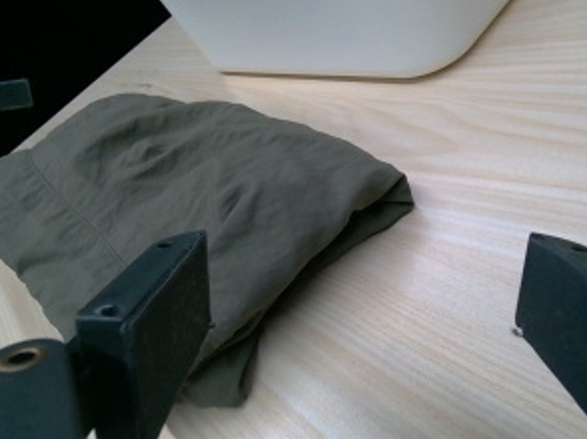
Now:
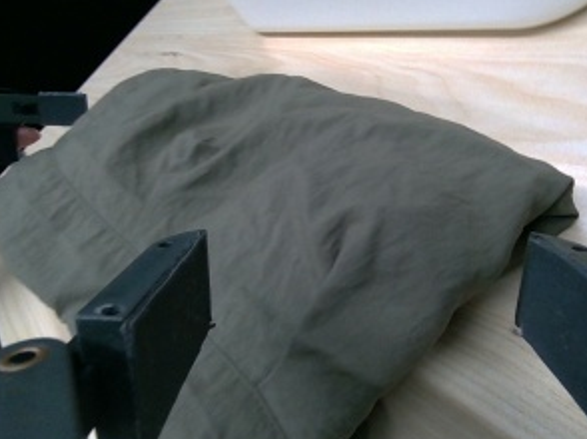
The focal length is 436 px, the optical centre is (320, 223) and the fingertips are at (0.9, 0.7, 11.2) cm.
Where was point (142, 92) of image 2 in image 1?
[112, 109]
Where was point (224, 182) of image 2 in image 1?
[166, 175]
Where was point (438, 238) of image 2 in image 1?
[298, 203]
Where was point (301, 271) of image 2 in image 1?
[205, 226]
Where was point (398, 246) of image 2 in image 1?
[270, 207]
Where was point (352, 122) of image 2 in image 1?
[262, 132]
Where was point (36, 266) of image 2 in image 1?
[5, 236]
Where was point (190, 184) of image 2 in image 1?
[139, 175]
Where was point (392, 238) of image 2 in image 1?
[267, 202]
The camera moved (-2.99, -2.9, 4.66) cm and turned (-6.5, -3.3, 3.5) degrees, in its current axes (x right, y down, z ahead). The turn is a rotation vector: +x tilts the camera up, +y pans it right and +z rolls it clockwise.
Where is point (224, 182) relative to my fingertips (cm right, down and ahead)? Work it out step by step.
In image 1: (166, 175)
Lens distortion: small
Without the rotation = (166, 175) rotated by (6.5, 3.3, -3.5) degrees = (187, 134)
Parallax in y = 134 - 182 = -48 px
Pixels from centre = 134 - 223 = -89 px
Depth = (focal length * move down - pixels from centre * move ahead) / parallax = (436 * (-2.9) - (-89) * 4.66) / (-48) = (-1264.4 - (-414.74)) / (-48) = -849.66 / (-48) = 17.7 cm
Right of the camera = (x - centre x) * depth / focal length = (224 - 320) * 17.7 / 436 = -3.9 cm
Down from the camera = (y - centre y) * depth / focal length = (182 - 223) * 17.7 / 436 = -1.7 cm
Offset = (right, down, depth) - fingertips = (-3.9, -1.7, 17.7) - (0.9, 0.7, 11.2) = (-4.8, -2.4, 6.5) cm
Would closing now pinch that exact spot? no
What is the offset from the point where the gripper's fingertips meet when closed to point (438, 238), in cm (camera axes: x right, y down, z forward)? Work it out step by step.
In image 1: (298, 203)
Lens distortion: small
Without the rotation = (298, 203) rotated by (6.5, 3.3, -3.5) degrees = (320, 154)
Parallax in x = 320 - 438 = -118 px
Pixels from centre = 320 - 320 = 0 px
Depth = (focal length * move right - pixels from centre * move ahead) / parallax = (436 * (-2.99) - 0 * 4.66) / (-118) = (-1303.64 - 0) / (-118) = -1303.64 / (-118) = 11.0 cm
Right of the camera = (x - centre x) * depth / focal length = (438 - 320) * 11.0 / 436 = 3.0 cm
Down from the camera = (y - centre y) * depth / focal length = (238 - 223) * 11.0 / 436 = 0.4 cm
Offset = (right, down, depth) - fingertips = (3.0, 0.4, 11.0) - (0.9, 0.7, 11.2) = (2.1, -0.3, -0.2) cm
Would closing now pinch that exact spot? maybe
